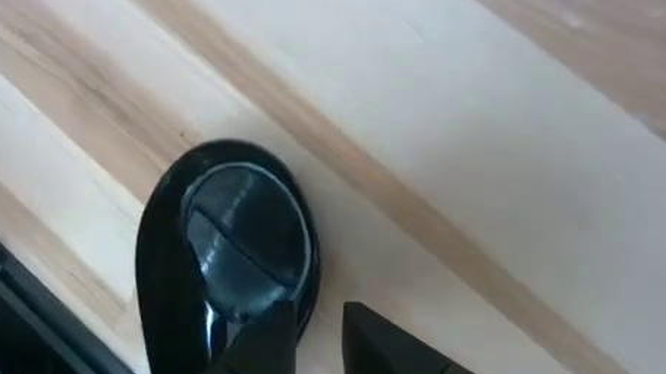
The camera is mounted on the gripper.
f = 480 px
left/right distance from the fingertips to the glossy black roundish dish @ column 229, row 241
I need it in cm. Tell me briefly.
Just about 2.2 cm to the left.
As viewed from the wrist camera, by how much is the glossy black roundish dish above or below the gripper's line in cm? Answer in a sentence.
Shift 1.4 cm up to line up.
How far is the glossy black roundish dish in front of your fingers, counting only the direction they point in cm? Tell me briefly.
1.4 cm more.
